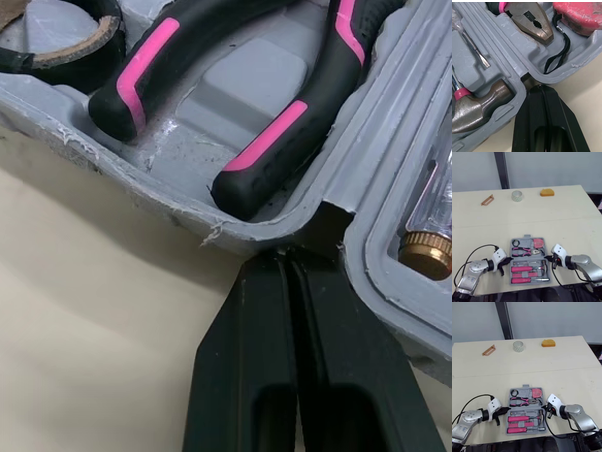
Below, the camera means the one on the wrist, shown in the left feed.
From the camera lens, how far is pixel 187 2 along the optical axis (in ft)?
0.349

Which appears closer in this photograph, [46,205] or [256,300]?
[256,300]

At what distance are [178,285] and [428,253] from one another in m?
0.056

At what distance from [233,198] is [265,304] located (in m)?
0.030

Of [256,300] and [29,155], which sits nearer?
[256,300]

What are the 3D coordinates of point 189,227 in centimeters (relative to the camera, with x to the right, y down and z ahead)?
(-0.8, 0.0, 9.1)

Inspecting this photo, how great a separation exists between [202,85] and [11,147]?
52 mm

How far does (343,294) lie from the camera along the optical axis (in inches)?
2.84

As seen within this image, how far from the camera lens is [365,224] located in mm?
79

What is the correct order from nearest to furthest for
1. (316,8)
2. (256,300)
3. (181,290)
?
(256,300) < (181,290) < (316,8)

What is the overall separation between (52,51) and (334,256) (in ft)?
0.278

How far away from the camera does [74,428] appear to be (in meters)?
0.083

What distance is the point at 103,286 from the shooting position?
9.5 centimetres

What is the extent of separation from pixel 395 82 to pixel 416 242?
0.041 m

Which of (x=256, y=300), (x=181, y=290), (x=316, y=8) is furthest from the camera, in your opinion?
(x=316, y=8)

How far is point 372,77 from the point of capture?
98 millimetres

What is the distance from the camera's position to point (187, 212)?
0.280 feet

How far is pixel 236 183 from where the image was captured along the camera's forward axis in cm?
9.1

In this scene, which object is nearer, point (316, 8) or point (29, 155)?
point (29, 155)

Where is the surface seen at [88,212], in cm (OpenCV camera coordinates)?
(-3.4, -0.3, 10.2)

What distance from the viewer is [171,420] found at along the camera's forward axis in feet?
0.278

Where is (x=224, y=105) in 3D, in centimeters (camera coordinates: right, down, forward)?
(0.0, -3.2, 11.0)
